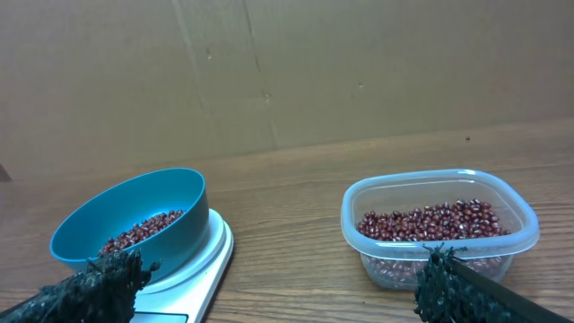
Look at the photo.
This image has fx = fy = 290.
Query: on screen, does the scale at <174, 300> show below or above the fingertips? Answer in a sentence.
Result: In the camera image, the scale at <174, 300> is below the fingertips.
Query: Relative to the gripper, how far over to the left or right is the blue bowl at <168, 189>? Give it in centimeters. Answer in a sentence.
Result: The left/right gap between the gripper fingers and the blue bowl at <168, 189> measures 16.5 centimeters left.
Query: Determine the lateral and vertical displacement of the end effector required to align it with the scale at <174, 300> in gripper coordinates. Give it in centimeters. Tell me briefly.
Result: Shift 11.6 centimeters left and 18.7 centimeters down.
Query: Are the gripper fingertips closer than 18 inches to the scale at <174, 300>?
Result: Yes.
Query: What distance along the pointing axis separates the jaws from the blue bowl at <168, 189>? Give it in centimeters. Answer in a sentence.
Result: Moving straight along its axis, the tool tip reaches the level of the blue bowl at <168, 189> after 28.1 centimeters.
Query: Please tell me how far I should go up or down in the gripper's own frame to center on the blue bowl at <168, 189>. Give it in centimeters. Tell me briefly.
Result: The gripper should go 13.6 centimeters down.
